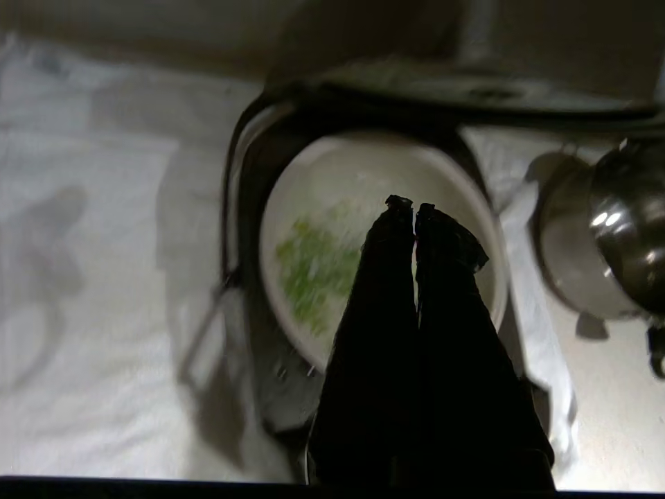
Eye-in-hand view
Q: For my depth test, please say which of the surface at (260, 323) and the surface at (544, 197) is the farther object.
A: The surface at (544, 197)
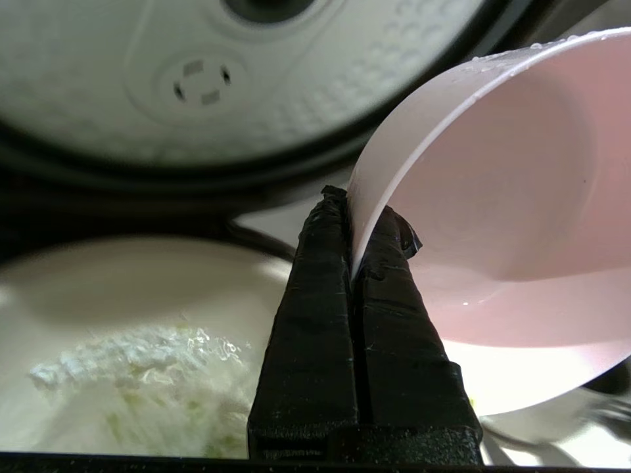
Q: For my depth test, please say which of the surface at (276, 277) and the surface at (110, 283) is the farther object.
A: The surface at (276, 277)
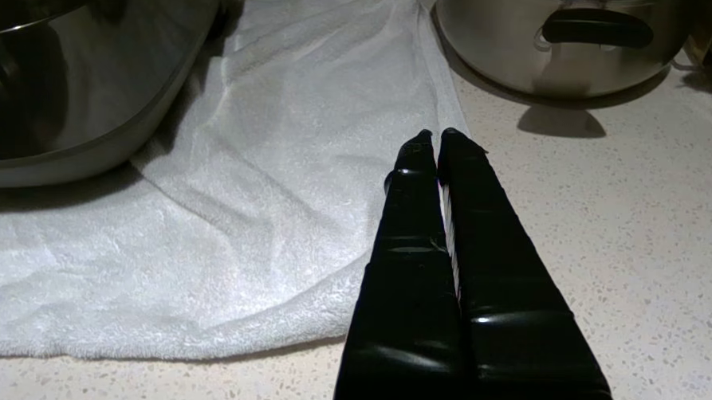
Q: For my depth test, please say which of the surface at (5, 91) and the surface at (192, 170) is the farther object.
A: The surface at (192, 170)
